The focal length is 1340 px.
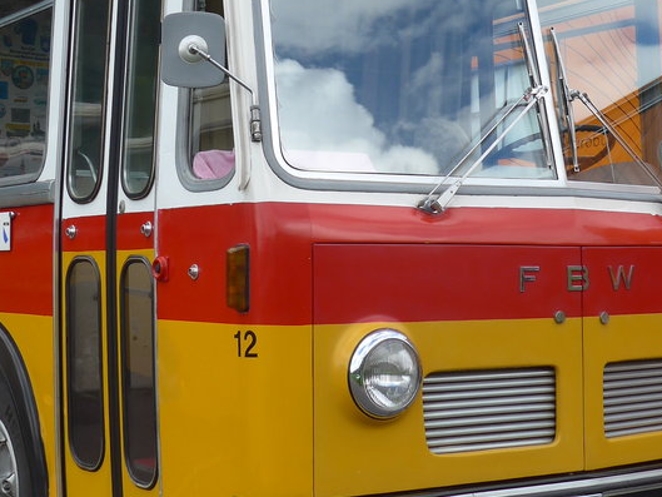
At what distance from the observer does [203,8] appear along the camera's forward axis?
4345 millimetres

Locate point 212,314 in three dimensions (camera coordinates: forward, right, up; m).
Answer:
(4.11, -0.36, -0.20)

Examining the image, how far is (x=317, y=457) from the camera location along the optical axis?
3942 millimetres

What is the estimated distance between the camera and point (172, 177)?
4353 millimetres

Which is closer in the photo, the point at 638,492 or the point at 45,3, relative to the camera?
the point at 638,492

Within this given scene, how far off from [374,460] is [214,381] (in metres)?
0.54

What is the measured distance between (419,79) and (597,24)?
3.08ft

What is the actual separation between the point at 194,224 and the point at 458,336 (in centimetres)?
90

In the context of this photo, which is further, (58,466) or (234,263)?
(58,466)

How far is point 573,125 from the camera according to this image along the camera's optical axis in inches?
183

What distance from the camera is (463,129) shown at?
444cm

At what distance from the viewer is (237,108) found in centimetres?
406

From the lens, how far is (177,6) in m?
4.37

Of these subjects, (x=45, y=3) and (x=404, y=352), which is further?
(x=45, y=3)

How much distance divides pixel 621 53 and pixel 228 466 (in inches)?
85.6

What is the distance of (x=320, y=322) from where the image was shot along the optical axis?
395 cm

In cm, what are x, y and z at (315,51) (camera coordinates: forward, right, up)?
(421, -5, 62)

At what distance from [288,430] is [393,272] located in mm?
580

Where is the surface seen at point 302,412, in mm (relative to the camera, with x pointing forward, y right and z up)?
(3923, -84, -473)

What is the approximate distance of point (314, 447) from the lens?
3.94m

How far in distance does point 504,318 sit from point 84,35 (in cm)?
197
